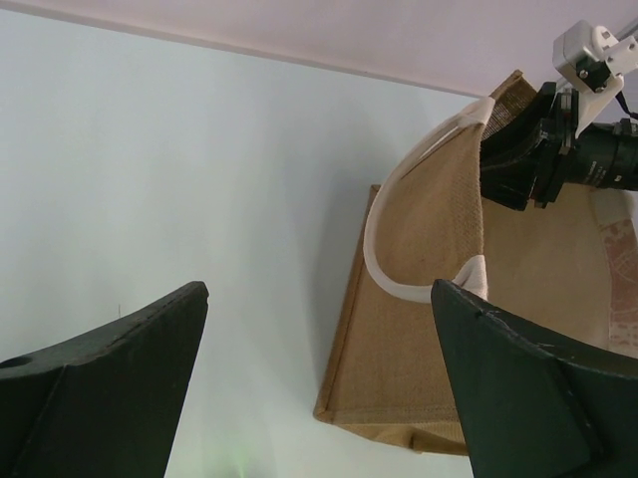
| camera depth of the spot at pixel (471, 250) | 0.275 metres |
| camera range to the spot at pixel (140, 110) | 0.482 metres |
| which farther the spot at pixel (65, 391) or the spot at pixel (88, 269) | The spot at pixel (88, 269) |
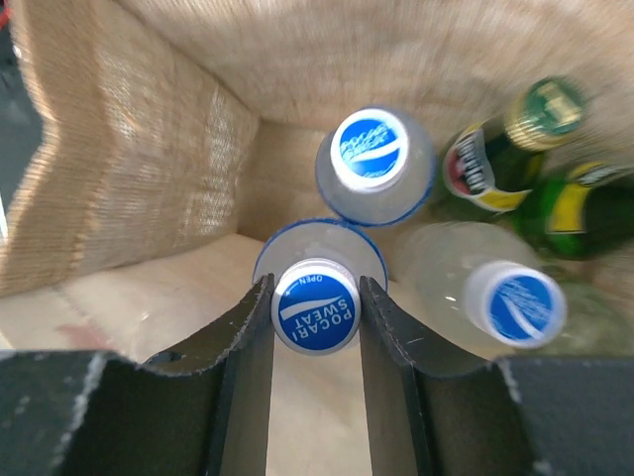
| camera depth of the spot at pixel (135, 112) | 0.169 metres |
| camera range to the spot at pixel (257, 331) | 0.094 metres |
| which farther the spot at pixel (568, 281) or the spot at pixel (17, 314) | The spot at pixel (568, 281) |
